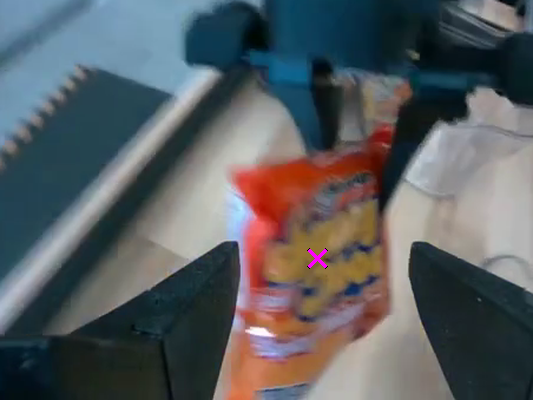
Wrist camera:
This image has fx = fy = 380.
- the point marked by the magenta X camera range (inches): 6.5
